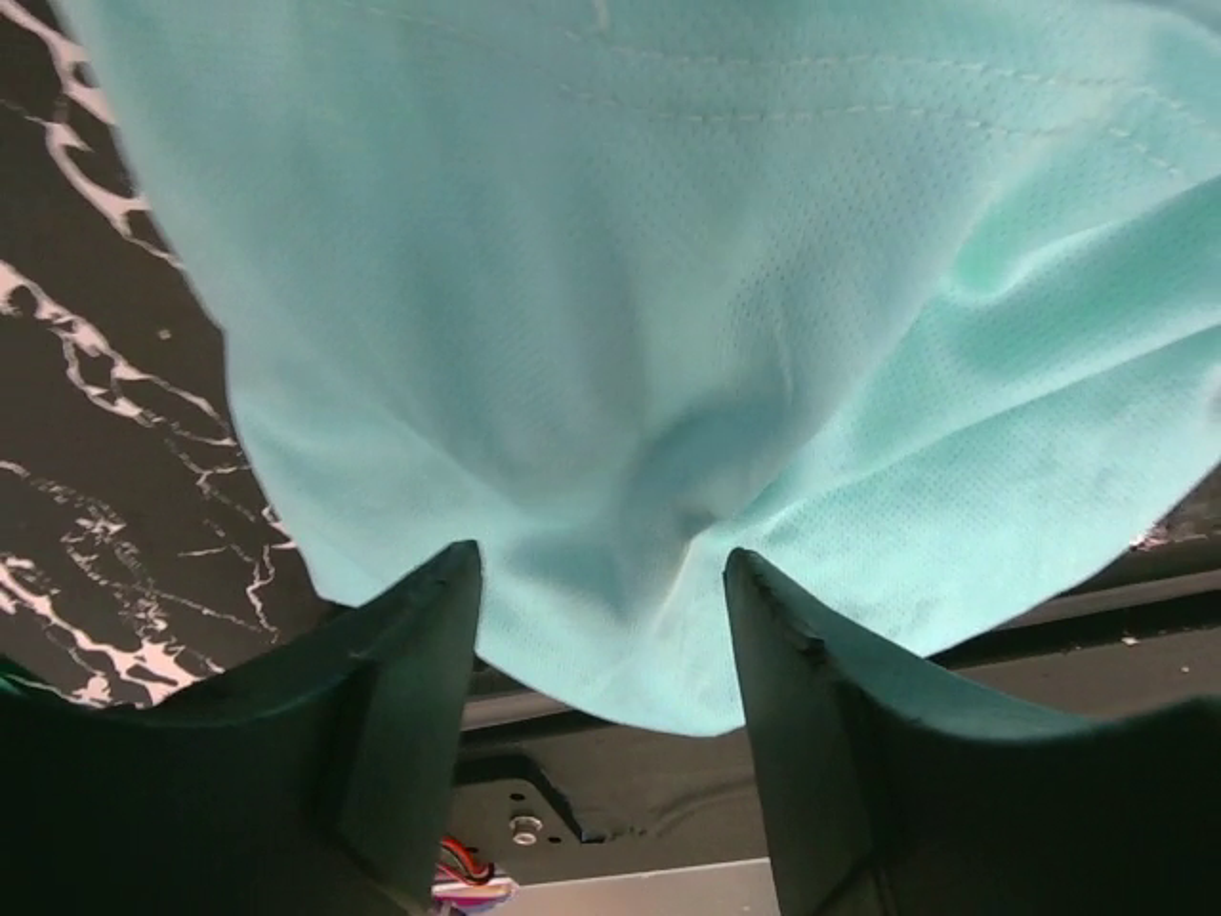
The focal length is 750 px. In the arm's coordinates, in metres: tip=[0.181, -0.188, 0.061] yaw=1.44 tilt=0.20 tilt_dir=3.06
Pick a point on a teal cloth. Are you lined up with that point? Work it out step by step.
Teal cloth: at (617, 291)
Where the gripper would land: (605, 515)
Gap right in the picture ≈ 0.002 m
Gap up in the picture ≈ 0.046 m
Picture right, in the arm's axes = (cos(yaw), sin(yaw)) = (cos(1.44), sin(1.44)) = (0.130, 0.991)
Picture up, in the arm's axes = (-sin(yaw), cos(yaw)) = (-0.991, 0.130)
Move = gap right × picture right + gap up × picture up = 0.002 × (0.130, 0.991) + 0.046 × (-0.991, 0.130) = (-0.045, 0.008) m
New position = tip + move = (0.181, -0.188) + (-0.045, 0.008) = (0.136, -0.180) m
Distance to move = √((-0.045)² + 0.008²) = 0.046 m
Lined up (within 0.02 m)? 0.046 ≥ 0.02, so no
